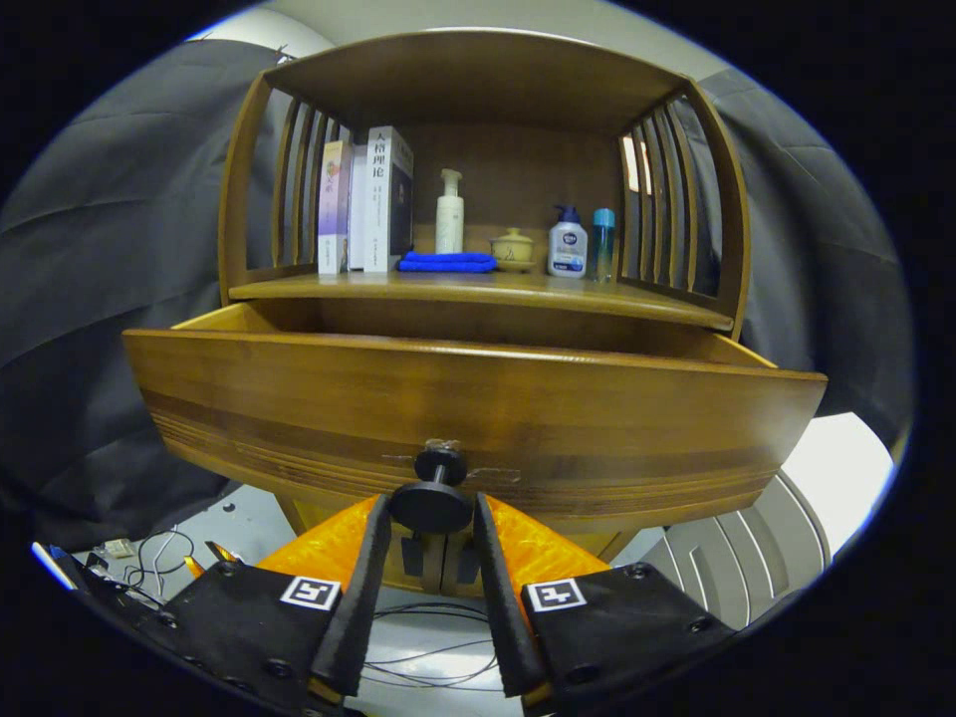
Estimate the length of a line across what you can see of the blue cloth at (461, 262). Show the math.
True size ~ 13.2 cm
Opposite edges: (400, 261), (495, 263)
Size in pixels = sqrt((495 - 400)**2 + (263 - 261)**2) = 95 px
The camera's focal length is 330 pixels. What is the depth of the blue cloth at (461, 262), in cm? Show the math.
Depth = focal length * true size / size in pixels = 330 * 13.2 / 95 = 45.9 cm
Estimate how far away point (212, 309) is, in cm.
74.8
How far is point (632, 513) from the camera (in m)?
0.177
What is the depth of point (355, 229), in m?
0.422
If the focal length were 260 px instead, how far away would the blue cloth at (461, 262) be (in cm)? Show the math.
Depth = focal length * true size / size in pixels = 260 * 13.2 / 95 = 36.1 cm
